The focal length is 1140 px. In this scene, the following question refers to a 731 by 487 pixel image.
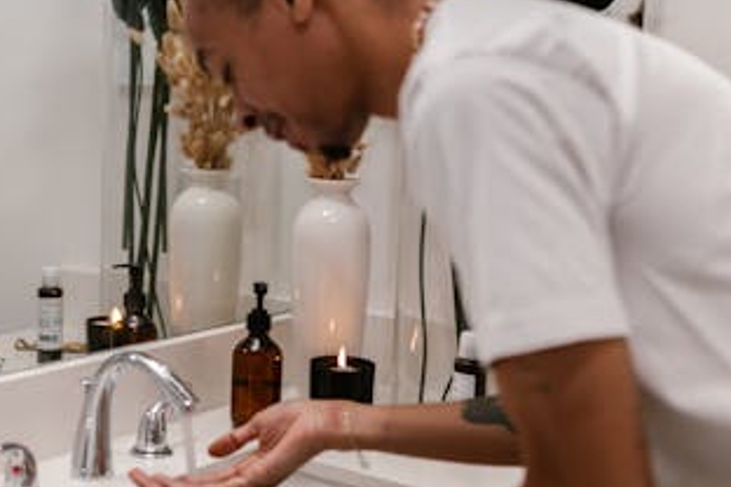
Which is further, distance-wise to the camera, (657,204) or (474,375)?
(474,375)

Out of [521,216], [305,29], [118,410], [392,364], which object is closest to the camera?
[521,216]

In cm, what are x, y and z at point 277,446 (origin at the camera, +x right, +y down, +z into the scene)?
(-9, 21, 118)

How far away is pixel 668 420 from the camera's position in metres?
0.85

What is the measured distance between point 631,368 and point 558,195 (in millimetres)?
119

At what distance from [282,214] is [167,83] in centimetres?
32

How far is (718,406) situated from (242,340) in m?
0.88

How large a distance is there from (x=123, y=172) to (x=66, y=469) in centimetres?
48

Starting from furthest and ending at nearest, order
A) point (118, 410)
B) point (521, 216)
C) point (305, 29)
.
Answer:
1. point (118, 410)
2. point (305, 29)
3. point (521, 216)

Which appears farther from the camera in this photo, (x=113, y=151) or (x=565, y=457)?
(x=113, y=151)

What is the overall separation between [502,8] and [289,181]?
1.06 meters

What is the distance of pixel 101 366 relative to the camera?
4.17 ft

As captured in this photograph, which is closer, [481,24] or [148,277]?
[481,24]

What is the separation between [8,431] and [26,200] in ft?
1.02

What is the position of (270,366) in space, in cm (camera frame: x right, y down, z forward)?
(-13, 17, 155)

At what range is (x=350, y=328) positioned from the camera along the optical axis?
5.37ft

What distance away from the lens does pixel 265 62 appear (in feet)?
2.91

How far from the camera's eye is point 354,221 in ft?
5.38

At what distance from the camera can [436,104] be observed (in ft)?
2.43

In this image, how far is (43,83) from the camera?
4.78ft

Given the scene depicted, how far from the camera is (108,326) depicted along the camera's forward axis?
153cm

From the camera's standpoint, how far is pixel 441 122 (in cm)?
74

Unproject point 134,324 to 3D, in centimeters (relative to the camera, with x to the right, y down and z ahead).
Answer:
(-32, 11, 157)
